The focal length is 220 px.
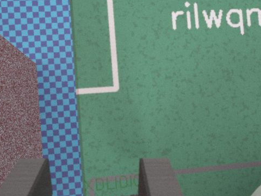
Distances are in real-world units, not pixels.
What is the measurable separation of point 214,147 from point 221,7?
94 mm

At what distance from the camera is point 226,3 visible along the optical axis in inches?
6.22

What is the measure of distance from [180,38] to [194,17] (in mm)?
18

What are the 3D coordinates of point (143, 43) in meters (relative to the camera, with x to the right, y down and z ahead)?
(0.008, -0.035, 0.147)

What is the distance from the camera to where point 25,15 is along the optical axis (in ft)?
3.224

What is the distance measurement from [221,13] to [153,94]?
0.236ft

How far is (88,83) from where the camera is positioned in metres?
0.140

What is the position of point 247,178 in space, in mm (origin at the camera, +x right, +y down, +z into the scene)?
(78, 54, 152)

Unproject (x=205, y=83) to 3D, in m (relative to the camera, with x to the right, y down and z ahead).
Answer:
(0.049, -0.009, 0.152)

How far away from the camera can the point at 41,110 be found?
37.98 inches

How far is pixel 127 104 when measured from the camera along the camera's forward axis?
0.143m

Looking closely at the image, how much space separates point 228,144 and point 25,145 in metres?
0.736

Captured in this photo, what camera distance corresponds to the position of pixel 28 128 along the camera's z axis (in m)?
0.780

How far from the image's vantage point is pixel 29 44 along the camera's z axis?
0.977 meters

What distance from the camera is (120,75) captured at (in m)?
0.144

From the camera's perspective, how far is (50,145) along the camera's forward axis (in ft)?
3.151
